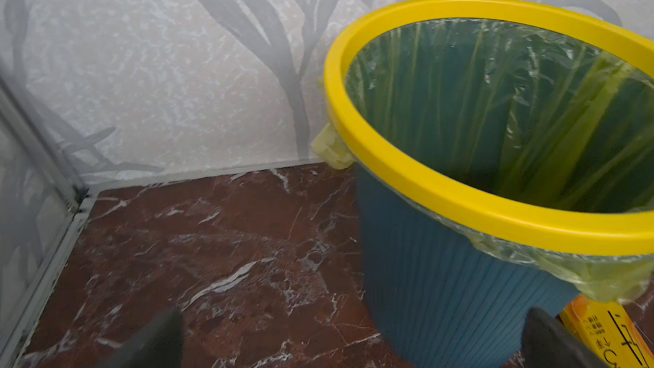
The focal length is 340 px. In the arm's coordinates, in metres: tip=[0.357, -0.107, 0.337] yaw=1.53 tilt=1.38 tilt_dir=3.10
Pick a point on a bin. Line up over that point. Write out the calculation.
Bin: pixel (555, 156)
Spot straight below the gripper: below the image
Offset right in the image ≈ 0.218 m
Offset up in the image ≈ 0.226 m
Image right, in the arm's axes = (cos(yaw), sin(yaw)) = (cos(1.53), sin(1.53)) = (0.041, 0.999)
Image up, in the arm's axes = (-sin(yaw), cos(yaw)) = (-0.999, 0.041)
Move = offset right × image right + offset up × image up = 0.218 × (0.041, 0.999) + 0.226 × (-0.999, 0.041) = (-0.217, 0.227) m
New position = tip + move = (0.357, -0.107) + (-0.217, 0.227) = (0.140, 0.120) m
Distance to move = √((-0.217)² + 0.227²) = 0.314 m
Lined up before the move (within 0.02 m)? 0.314 ≥ 0.02, so no
